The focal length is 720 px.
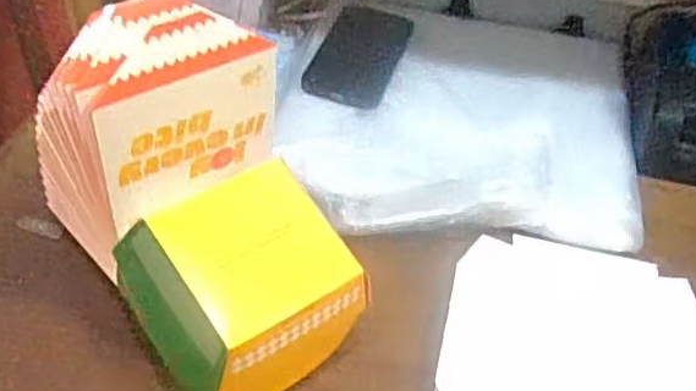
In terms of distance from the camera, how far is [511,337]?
1.597ft

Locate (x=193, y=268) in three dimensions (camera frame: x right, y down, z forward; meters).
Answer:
(-0.086, 0.041, 0.401)

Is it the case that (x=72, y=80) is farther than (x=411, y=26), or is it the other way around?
(x=411, y=26)

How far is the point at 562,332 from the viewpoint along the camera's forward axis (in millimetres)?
495

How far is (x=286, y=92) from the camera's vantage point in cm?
63.3

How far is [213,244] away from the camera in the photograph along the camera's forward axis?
406 millimetres

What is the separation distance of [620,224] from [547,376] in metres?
0.158

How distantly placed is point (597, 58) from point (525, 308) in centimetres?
30.2

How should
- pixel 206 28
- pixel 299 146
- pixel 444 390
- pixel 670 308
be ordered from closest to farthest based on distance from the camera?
pixel 206 28, pixel 444 390, pixel 670 308, pixel 299 146

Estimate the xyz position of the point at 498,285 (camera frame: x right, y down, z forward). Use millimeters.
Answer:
(109, 65, 516)

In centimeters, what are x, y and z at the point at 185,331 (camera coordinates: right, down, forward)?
(-8.8, 7.4, 38.8)

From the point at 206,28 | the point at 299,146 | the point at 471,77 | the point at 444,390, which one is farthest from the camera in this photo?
the point at 471,77

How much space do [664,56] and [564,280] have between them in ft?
0.876

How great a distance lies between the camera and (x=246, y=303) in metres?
0.407

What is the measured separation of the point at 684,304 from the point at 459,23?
352 millimetres

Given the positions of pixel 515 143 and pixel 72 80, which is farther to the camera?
pixel 515 143

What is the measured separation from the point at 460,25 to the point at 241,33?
1.253ft

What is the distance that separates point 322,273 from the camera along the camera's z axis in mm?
413

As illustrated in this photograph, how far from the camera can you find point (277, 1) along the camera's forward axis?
0.703 m

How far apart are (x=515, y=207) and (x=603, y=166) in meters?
0.101

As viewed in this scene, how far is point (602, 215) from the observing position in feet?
1.858

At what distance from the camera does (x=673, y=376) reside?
476 millimetres

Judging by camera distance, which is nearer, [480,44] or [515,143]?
[515,143]
